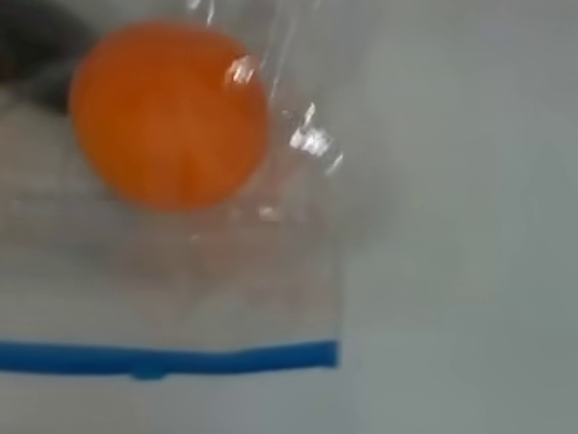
the orange at pixel 168,116 est. width	78 mm.
